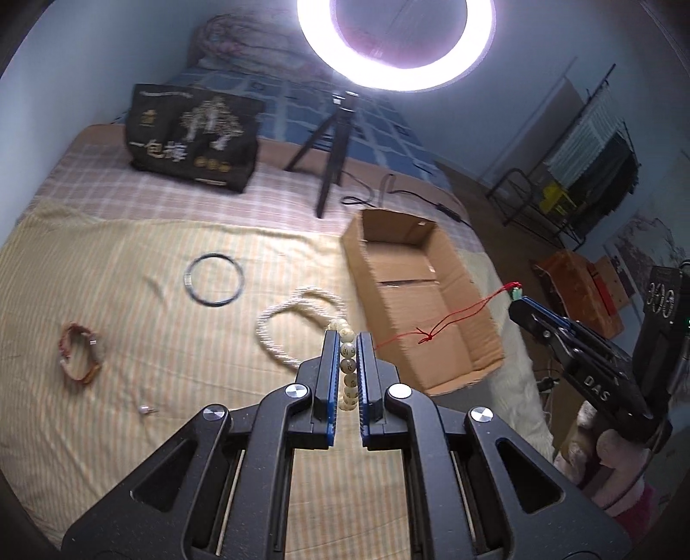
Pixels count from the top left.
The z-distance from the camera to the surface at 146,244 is 26.5 centimetres.
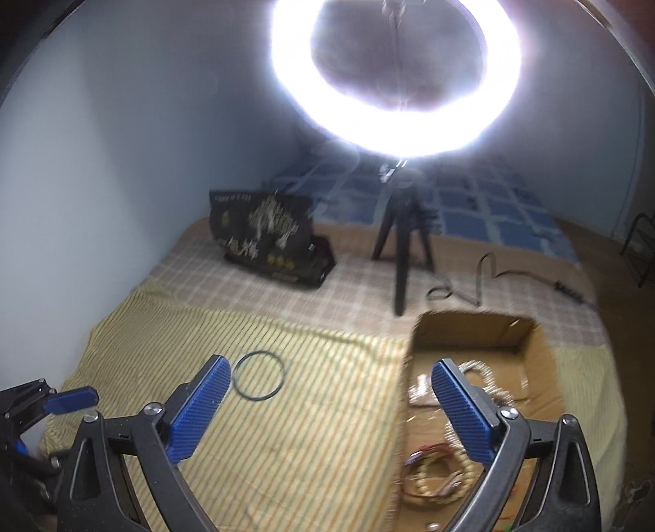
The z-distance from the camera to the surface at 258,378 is 29.3 centimetres.
